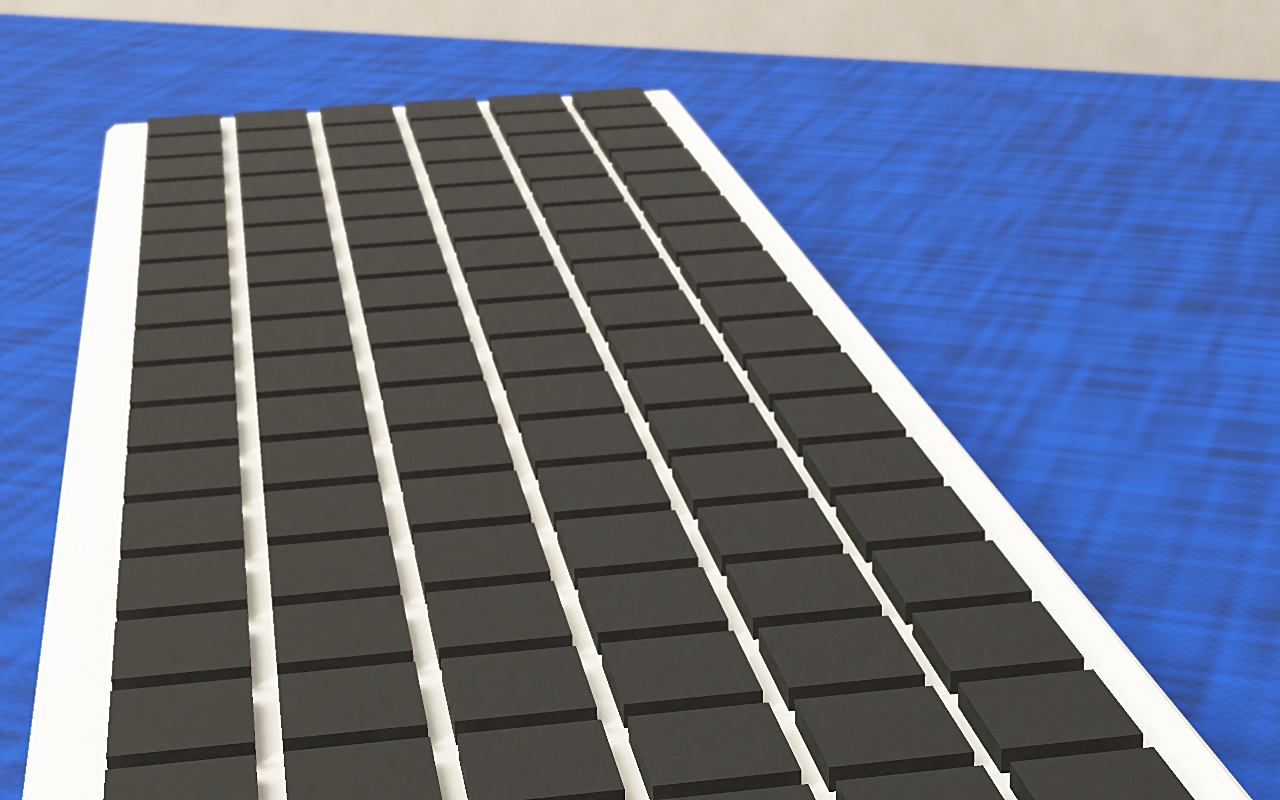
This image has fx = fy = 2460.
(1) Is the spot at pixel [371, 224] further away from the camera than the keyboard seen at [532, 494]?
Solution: yes
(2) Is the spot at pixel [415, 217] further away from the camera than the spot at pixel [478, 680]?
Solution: yes
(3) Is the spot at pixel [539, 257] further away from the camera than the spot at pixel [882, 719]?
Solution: yes
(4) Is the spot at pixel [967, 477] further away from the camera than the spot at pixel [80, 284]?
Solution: no
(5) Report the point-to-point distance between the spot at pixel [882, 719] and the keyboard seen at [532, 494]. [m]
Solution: 0.086
